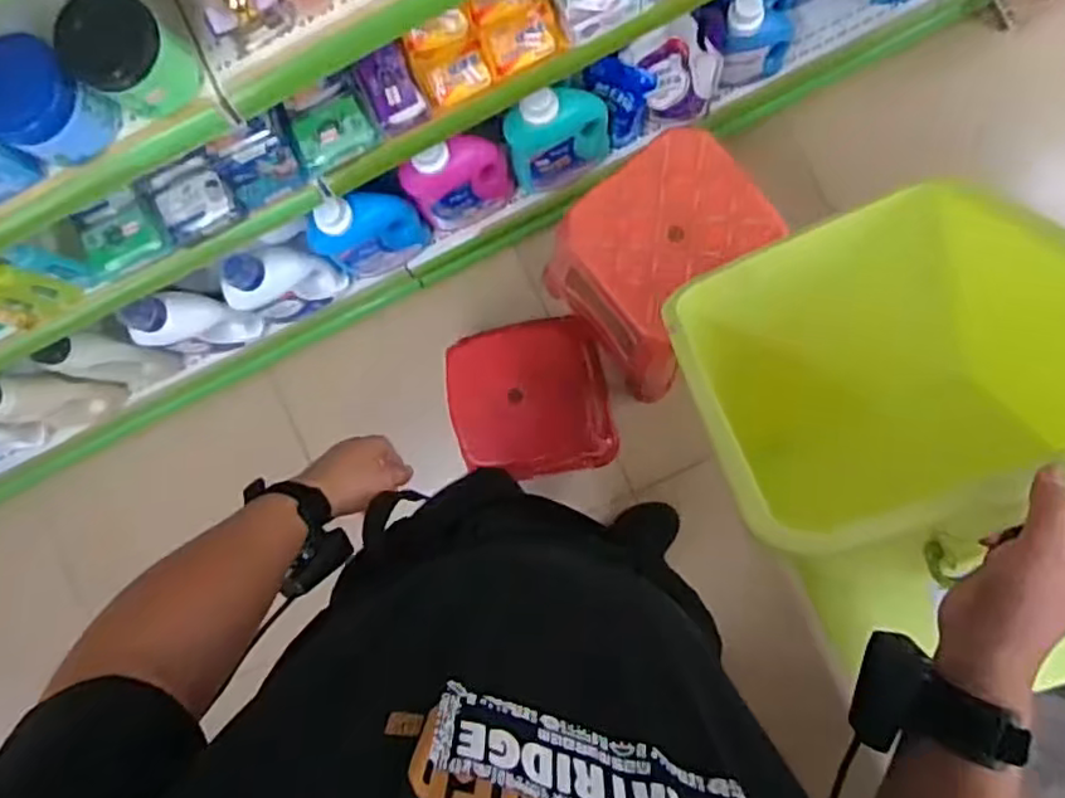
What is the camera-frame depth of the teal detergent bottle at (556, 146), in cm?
132.3
